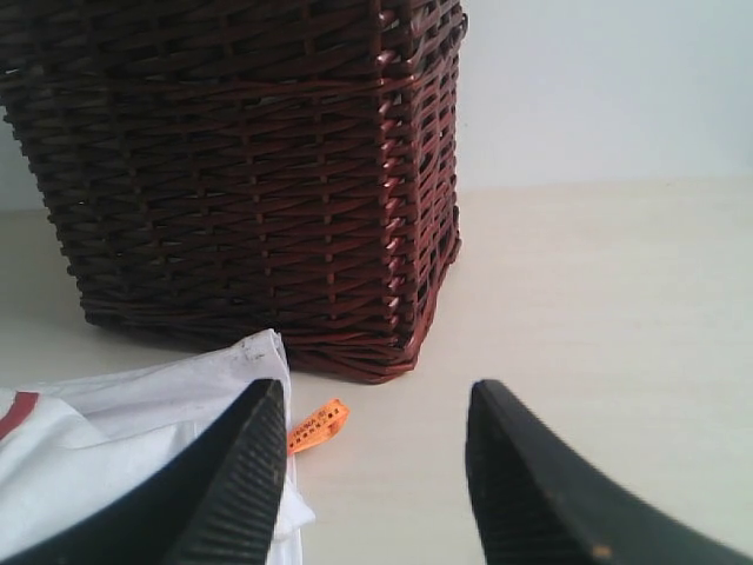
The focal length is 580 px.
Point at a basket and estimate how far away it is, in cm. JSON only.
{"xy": [241, 159], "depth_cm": 35.0}
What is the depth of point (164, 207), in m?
0.388
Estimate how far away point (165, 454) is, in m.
0.344
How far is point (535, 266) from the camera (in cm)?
53.2
